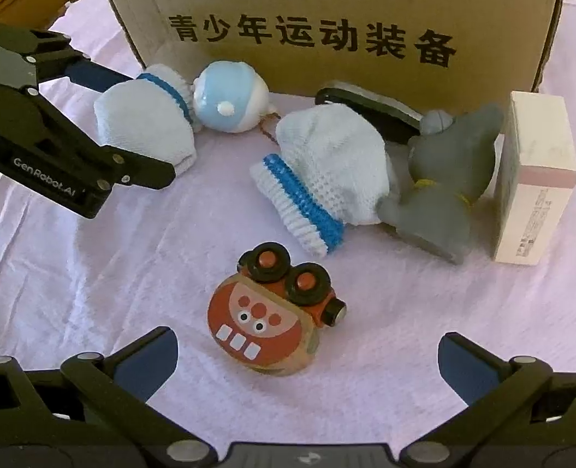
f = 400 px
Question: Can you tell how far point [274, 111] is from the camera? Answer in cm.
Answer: 25.9cm, roughly.

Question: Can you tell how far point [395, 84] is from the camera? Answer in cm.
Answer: Around 23.0cm.

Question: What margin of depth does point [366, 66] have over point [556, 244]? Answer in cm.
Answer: Depth difference is 4.5cm.

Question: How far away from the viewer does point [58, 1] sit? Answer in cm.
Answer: About 56.4cm.

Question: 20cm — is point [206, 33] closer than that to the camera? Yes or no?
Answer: no

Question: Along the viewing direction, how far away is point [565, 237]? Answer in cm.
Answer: 18.4cm from the camera.

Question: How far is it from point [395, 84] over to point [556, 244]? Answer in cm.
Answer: About 13.3cm apart.

